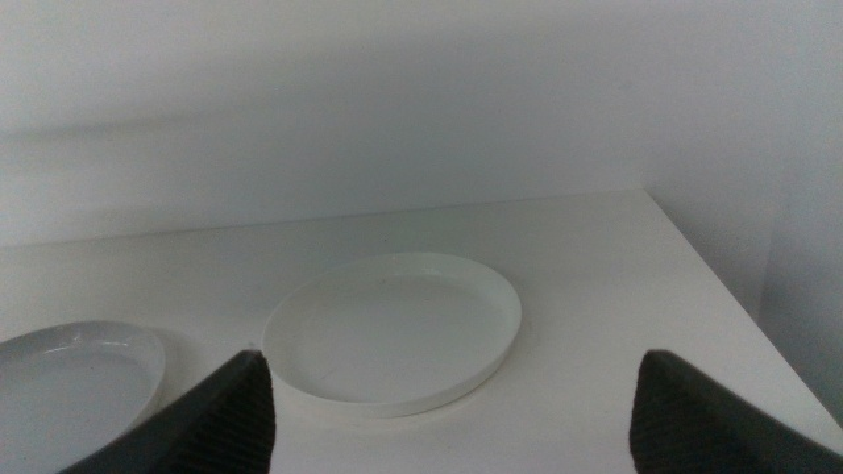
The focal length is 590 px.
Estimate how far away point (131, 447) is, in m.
0.081
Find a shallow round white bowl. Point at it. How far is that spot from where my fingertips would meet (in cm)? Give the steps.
Where the fingertips would meet: at (449, 400), depth ~ 11.9 cm
Shallow round white bowl: at (394, 327), depth ~ 45.0 cm
Forward = object depth - fingertip depth = 45.0 - 11.9 = 33.1 cm
Right of the fingertips ~ -2.1 cm
Down from the fingertips ~ 3.4 cm
Distance = sqrt(forward**2 + right**2 + down**2) = sqrt(33.1**2 + (-2.1)**2 + 3.4**2) = 33.3 cm
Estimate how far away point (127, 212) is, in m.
0.657
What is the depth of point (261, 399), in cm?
11.0
